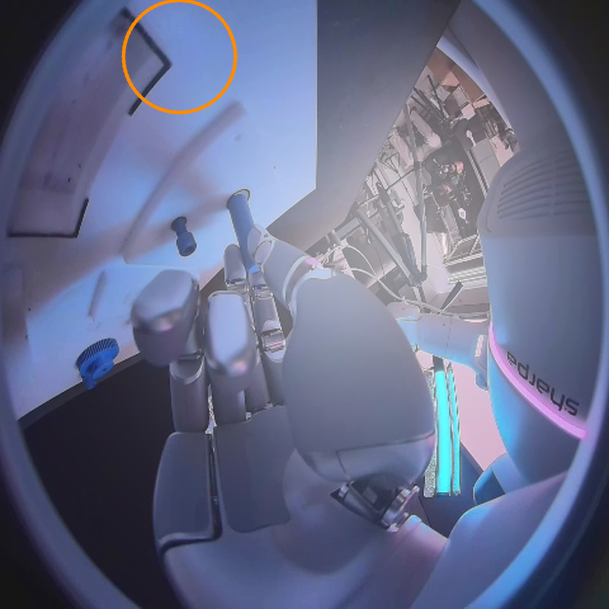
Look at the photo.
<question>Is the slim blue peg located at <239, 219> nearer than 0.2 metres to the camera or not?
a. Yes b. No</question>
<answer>a. Yes</answer>
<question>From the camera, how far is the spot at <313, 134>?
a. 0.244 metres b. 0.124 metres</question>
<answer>b. 0.124 metres</answer>
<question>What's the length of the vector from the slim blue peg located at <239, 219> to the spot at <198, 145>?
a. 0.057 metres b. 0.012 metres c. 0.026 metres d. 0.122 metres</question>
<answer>a. 0.057 metres</answer>
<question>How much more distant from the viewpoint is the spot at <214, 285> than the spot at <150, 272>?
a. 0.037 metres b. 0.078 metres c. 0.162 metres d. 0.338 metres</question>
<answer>c. 0.162 metres</answer>
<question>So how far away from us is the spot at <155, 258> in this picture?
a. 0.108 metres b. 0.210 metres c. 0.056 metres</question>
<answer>a. 0.108 metres</answer>
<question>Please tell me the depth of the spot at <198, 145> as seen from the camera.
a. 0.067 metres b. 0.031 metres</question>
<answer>a. 0.067 metres</answer>
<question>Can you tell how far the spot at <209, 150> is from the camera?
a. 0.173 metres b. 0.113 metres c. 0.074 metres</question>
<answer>c. 0.074 metres</answer>
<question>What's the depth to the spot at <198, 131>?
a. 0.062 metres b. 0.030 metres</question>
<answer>a. 0.062 metres</answer>
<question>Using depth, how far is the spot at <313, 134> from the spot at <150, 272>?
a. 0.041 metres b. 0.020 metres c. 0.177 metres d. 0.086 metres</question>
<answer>c. 0.177 metres</answer>
